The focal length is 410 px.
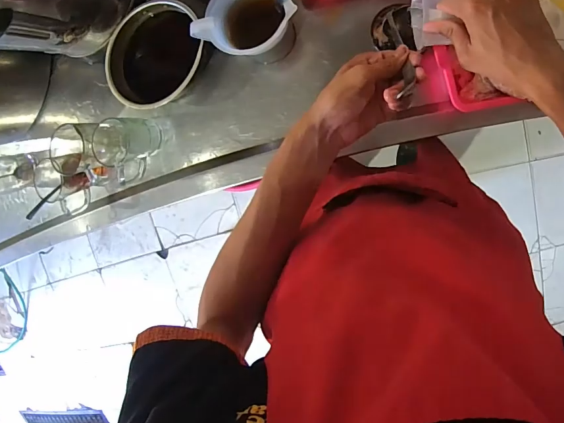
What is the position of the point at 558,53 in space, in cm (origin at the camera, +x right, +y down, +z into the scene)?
(22.8, -14.6, 27.4)

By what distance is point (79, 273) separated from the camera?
186.9 centimetres

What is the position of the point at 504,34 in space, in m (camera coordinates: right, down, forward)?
(0.179, -0.158, 0.286)

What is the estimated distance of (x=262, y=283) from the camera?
44.9 cm

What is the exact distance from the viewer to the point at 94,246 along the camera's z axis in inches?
70.41

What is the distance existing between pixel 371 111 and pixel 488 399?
324 mm

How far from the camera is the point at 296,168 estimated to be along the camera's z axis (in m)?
0.42

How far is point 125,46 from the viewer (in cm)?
68.9

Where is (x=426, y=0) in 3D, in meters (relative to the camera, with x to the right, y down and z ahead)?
(0.140, -0.231, 0.375)

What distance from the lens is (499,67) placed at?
0.30 meters

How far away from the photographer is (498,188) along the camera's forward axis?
1527mm

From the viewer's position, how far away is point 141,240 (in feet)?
5.75

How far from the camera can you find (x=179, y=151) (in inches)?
31.14

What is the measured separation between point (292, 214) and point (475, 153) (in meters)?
1.35
